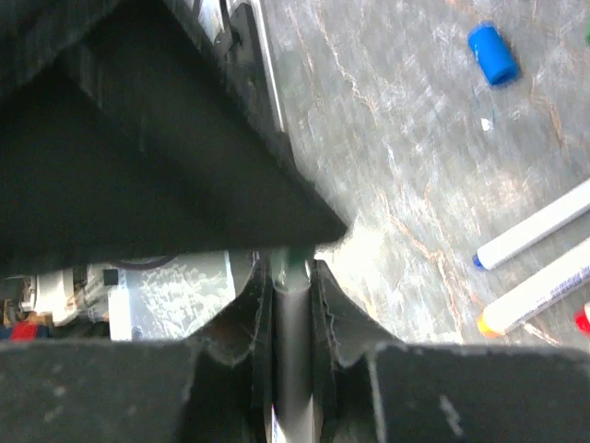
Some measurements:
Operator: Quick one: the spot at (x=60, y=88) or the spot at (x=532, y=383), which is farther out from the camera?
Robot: spot at (x=60, y=88)
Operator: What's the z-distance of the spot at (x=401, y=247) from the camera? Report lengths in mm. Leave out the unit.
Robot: 260
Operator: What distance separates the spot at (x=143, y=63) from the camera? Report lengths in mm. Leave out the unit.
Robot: 75
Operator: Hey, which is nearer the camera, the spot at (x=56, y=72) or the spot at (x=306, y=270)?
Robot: spot at (x=56, y=72)
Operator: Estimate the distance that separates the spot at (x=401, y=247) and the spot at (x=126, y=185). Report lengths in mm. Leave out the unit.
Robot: 208
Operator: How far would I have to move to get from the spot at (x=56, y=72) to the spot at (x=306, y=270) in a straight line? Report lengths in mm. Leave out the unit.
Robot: 76
